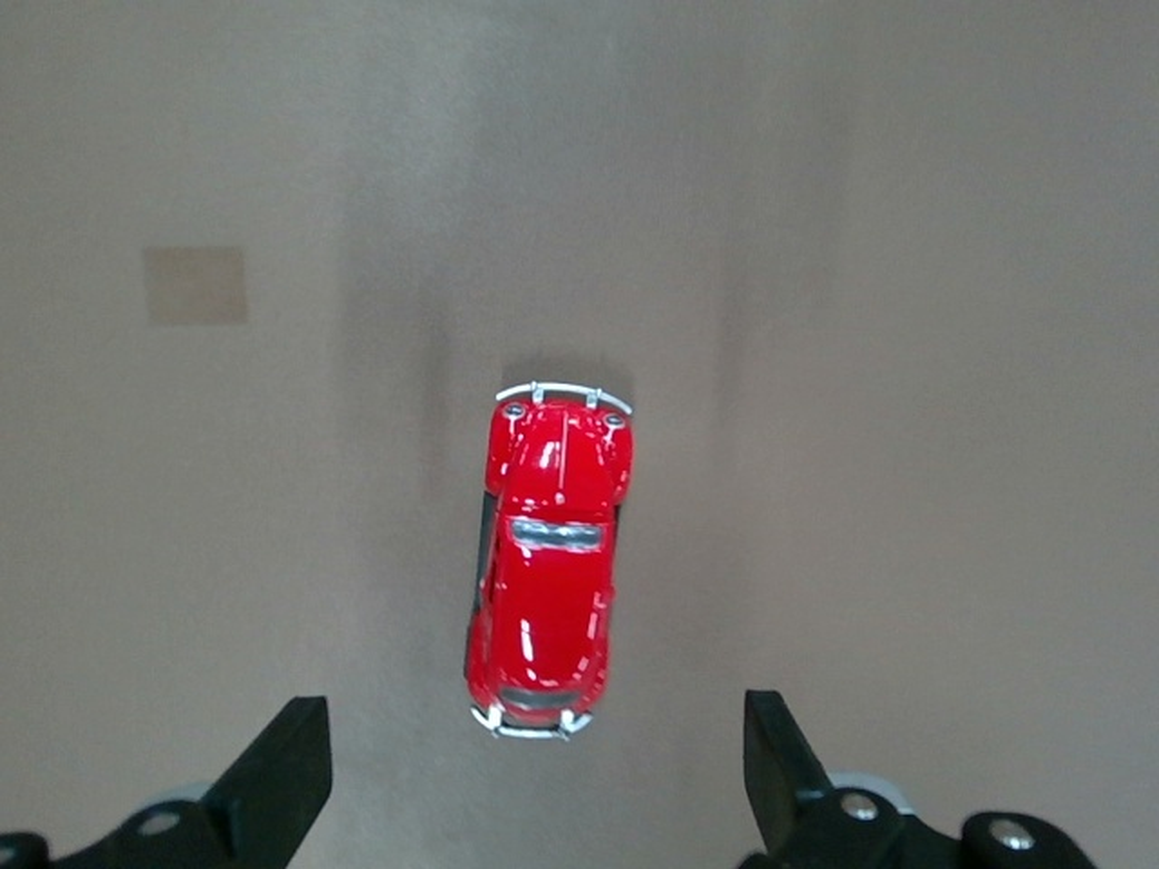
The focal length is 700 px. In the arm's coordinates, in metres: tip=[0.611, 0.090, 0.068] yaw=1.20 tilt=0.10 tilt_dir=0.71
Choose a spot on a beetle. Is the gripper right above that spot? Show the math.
Beetle: at (545, 562)
Going straight down, the gripper lands at: (536, 631)
Offset right in the picture ~ 0.004 m
Offset up in the picture ~ 0.021 m
Picture right, in the arm's axes = (cos(yaw), sin(yaw)) = (cos(1.20), sin(1.20)) = (0.362, 0.932)
Picture up, in the arm's axes = (-sin(yaw), cos(yaw)) = (-0.932, 0.362)
Move = offset right * picture right + offset up * picture up = 0.004 * (0.362, 0.932) + 0.021 * (-0.932, 0.362) = (-0.018, 0.011) m
Goal = tip + move = (0.611, 0.090) + (-0.018, 0.011) = (0.593, 0.101) m
Length of the move = sqrt((-0.018)**2 + 0.011**2) = 0.021 m
Lined up (within 0.02 m)? 0.021 >= 0.02, so no
